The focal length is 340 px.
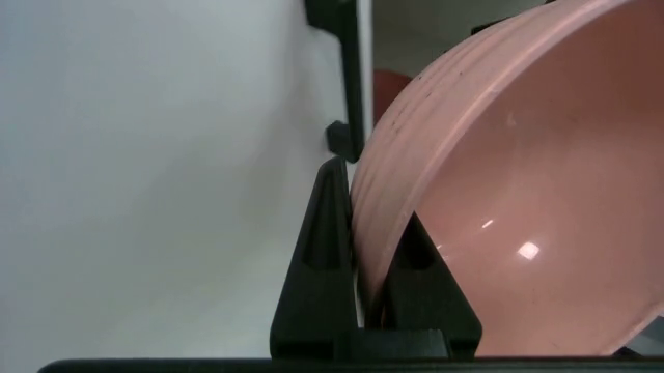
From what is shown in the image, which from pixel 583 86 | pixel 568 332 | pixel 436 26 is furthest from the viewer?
pixel 436 26

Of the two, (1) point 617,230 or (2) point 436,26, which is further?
(2) point 436,26

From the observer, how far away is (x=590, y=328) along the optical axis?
15.7 centimetres

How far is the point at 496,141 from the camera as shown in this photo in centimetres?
14.2

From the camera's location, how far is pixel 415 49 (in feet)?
1.901

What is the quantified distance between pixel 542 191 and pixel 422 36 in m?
0.485

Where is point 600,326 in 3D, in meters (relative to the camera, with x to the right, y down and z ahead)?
(0.122, 0.060, 0.156)

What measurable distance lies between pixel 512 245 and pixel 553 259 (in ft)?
0.069

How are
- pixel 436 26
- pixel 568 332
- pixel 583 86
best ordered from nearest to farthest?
pixel 583 86, pixel 568 332, pixel 436 26

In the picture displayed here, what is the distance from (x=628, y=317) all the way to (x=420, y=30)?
52.0 centimetres

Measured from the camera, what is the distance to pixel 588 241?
159 mm

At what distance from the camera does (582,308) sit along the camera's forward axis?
0.159m

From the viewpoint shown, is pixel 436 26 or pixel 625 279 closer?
pixel 625 279

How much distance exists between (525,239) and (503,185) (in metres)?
0.031

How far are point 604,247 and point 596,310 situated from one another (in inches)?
1.16

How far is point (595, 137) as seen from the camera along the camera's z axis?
0.139 metres

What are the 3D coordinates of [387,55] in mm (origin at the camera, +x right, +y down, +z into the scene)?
(93, -237, 581)

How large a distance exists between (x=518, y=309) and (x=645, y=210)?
6.8cm

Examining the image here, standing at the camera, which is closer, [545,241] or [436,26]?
[545,241]

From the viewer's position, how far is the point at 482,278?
16.2 cm

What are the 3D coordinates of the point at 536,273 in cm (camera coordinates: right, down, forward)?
(9.8, 3.8, 16.4)

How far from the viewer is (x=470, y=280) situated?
0.161 meters

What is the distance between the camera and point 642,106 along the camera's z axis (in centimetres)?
12.6
